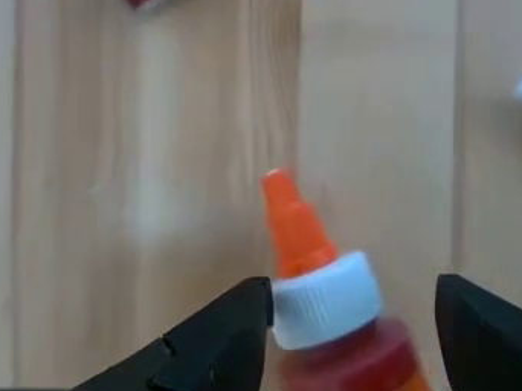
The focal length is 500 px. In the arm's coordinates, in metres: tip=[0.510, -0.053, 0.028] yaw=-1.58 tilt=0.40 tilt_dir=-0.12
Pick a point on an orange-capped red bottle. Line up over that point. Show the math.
Orange-capped red bottle: pixel (338, 347)
Spot straight below the gripper: (354, 299)
Gap right in the image ≈ -0.003 m
Gap up in the image ≈ -0.010 m
Image right, in the arm's axes = (cos(yaw), sin(yaw)) = (cos(-1.58), sin(-1.58)) = (-0.009, -1.000)
Image up, in the arm's axes = (-sin(yaw), cos(yaw)) = (1.000, -0.009)
Move = gap right · image right + gap up · image up = -0.003 · (-0.009, -1.000) + (-0.010) · (1.000, -0.009) = (-0.010, 0.003) m
Goal = tip + move = (0.510, -0.053) + (-0.010, 0.003) = (0.500, -0.050) m
Length of the move = √((-0.010)² + 0.003²) = 0.010 m
Lined up before moving (within 0.02 m)? 0.010 < 0.02, so yes
